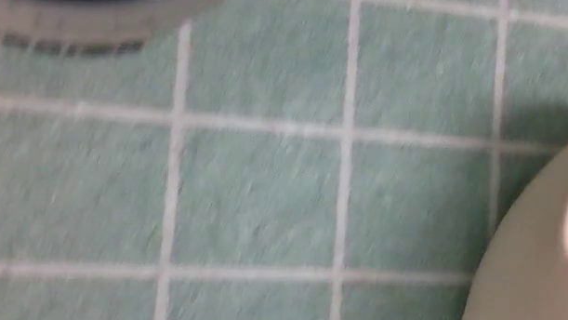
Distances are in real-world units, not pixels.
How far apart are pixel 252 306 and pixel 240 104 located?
0.056 meters

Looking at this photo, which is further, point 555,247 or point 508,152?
point 508,152

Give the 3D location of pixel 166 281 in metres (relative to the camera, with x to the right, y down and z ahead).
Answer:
(-0.031, 0.033, 0.231)

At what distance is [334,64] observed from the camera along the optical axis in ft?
0.802

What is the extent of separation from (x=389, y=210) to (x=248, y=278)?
0.149 feet

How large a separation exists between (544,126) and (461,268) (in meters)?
0.053

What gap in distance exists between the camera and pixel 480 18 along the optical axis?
0.837 ft

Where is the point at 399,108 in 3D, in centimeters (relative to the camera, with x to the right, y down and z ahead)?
(3.4, -1.5, 24.8)

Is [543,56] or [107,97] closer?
[107,97]

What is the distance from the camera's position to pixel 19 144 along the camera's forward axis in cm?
22.6

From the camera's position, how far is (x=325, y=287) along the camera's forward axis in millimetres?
240

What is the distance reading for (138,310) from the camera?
22.9cm

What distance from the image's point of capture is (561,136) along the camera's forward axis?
0.850ft

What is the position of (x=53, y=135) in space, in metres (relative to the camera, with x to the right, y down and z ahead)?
(-0.059, -0.006, 0.228)

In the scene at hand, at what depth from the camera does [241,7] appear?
240 mm

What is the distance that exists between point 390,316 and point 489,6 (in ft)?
0.328

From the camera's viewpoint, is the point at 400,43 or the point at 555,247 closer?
the point at 555,247

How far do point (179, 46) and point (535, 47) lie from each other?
0.361ft

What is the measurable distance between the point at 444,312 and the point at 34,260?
115 millimetres

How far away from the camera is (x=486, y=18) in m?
0.256

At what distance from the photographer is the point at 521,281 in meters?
0.227
